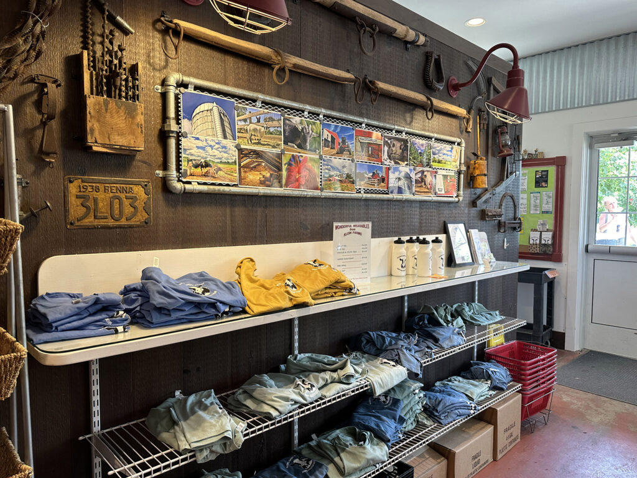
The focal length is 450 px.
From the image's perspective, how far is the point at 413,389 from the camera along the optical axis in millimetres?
2434

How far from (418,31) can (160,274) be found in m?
2.20

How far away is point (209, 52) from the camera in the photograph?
1838 millimetres

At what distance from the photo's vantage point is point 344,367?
200cm

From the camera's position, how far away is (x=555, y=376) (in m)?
3.32

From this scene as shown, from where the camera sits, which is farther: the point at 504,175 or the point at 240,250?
the point at 504,175

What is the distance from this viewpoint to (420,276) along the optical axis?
2.62m

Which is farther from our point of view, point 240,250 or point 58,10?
point 240,250

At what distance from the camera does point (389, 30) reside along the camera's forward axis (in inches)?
98.9

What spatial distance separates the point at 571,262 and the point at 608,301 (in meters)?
0.54

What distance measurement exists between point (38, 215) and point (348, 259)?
1341 millimetres

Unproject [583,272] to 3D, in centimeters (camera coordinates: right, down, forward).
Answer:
(285, 37, 480)

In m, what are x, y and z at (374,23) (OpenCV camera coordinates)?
(0.30, -1.18, 2.44)

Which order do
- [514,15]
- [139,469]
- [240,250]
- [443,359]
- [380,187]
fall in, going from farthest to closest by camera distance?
[514,15], [443,359], [380,187], [240,250], [139,469]

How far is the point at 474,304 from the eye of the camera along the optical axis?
315cm

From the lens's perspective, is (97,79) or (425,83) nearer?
(97,79)

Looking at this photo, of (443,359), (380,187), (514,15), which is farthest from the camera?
(514,15)

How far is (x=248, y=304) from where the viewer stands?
1.67 metres

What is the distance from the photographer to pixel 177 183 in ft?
5.70

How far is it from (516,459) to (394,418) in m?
1.12

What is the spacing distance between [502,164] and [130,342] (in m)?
3.18

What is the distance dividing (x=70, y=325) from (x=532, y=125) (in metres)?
5.08

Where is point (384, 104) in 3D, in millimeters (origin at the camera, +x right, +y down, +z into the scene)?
(381, -779, 2590)
